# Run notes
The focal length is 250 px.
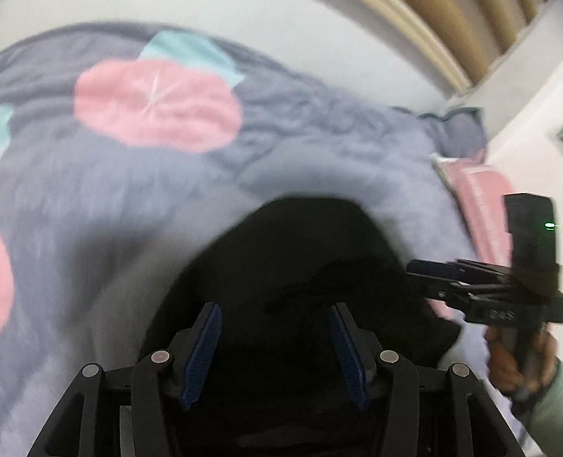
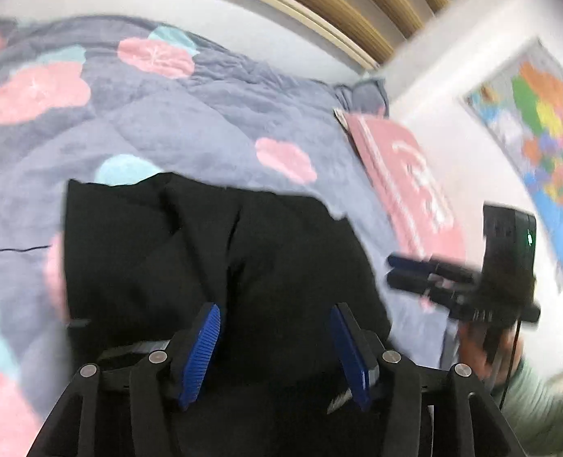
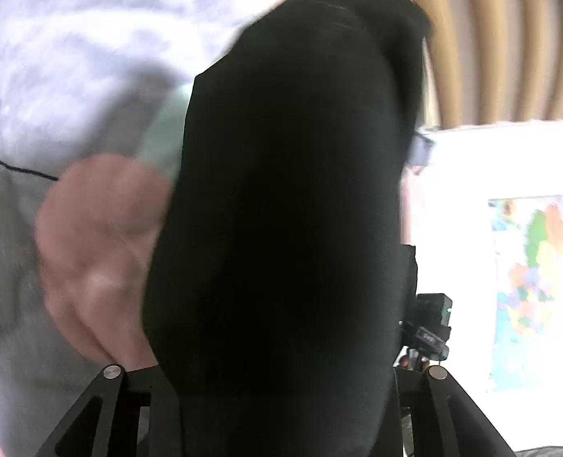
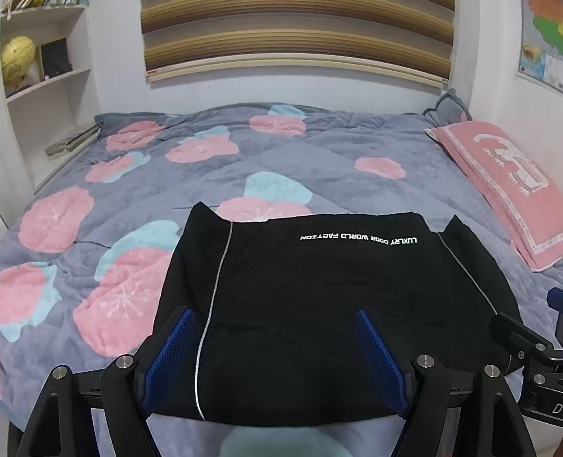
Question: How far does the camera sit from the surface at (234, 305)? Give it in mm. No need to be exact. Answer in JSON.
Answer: {"result_mm": 326}

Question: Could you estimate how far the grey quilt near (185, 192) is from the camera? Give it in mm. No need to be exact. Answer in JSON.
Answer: {"result_mm": 592}

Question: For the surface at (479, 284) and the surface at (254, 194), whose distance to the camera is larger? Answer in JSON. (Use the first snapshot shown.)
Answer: {"result": "surface at (254, 194)"}

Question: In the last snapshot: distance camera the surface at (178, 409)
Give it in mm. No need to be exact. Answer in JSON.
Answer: {"result_mm": 210}

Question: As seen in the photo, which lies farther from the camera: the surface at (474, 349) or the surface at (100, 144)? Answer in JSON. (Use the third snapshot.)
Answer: {"result": "surface at (474, 349)"}

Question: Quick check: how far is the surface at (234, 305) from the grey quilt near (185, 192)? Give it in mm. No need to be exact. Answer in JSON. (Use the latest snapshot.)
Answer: {"result_mm": 375}

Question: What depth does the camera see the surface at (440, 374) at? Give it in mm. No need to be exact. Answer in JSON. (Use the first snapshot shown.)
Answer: {"result_mm": 64}

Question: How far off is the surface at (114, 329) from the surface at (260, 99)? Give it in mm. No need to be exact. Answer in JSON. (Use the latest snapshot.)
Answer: {"result_mm": 1040}

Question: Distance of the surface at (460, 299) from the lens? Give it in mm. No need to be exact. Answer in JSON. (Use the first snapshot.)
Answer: {"result_mm": 159}

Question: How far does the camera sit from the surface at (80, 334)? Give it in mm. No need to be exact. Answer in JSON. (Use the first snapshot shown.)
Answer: {"result_mm": 115}

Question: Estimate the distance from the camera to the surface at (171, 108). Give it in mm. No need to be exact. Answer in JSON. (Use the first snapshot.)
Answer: {"result_mm": 244}

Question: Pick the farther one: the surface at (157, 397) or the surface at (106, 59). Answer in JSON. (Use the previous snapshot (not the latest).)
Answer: {"result": "surface at (106, 59)"}

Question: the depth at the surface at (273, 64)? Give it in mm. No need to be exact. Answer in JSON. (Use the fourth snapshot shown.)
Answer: {"result_mm": 883}

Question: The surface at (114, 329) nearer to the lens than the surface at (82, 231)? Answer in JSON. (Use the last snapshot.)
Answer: {"result": true}

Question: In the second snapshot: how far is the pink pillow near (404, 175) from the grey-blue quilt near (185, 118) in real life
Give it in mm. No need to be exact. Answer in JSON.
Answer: {"result_mm": 658}

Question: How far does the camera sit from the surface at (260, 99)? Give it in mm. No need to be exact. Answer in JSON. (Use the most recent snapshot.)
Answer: {"result_mm": 1021}

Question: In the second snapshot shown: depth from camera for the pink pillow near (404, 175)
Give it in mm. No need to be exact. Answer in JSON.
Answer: {"result_mm": 731}

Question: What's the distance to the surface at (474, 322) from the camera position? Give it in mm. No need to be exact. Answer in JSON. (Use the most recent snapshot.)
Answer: {"result_mm": 274}

